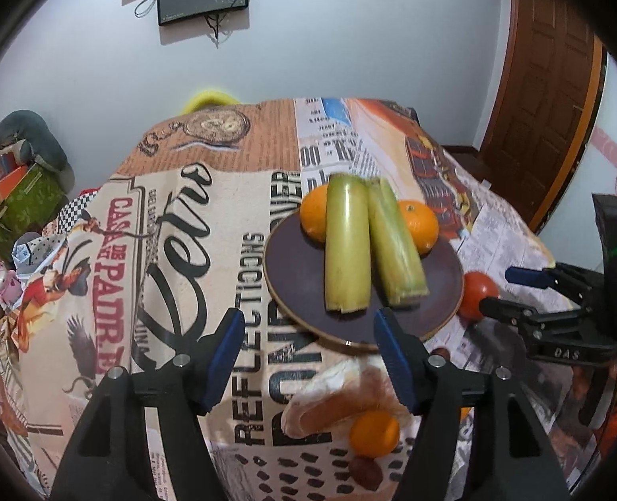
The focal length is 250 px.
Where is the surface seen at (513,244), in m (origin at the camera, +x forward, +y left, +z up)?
(0.255, -0.289, 0.009)

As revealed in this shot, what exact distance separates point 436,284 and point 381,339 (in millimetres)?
141

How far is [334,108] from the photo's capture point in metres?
0.452

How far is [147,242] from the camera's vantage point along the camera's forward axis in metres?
0.240

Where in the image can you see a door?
(544, 92)

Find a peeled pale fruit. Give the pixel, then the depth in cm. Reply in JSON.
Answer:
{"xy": [334, 395], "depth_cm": 14.1}

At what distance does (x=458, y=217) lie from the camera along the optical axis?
28.3cm

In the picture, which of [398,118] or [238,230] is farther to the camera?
[398,118]

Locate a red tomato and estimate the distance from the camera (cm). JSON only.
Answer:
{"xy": [479, 289], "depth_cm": 17.8}

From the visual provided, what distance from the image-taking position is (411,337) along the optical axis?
0.282ft

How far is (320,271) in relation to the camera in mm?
228

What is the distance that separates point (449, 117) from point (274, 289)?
1.951 metres

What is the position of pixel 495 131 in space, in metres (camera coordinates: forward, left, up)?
(1.406, -1.549, 0.990)

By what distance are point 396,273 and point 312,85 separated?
4.057 feet

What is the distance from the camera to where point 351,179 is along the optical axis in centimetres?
18.7

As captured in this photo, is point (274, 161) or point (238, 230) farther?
point (274, 161)

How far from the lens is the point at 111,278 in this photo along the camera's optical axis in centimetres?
19.3

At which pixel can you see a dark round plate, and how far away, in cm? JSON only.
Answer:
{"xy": [298, 271], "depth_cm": 21.9}

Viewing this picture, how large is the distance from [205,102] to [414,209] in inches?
44.17

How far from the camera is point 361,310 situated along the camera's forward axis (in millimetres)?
195

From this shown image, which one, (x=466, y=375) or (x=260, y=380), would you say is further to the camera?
(x=260, y=380)
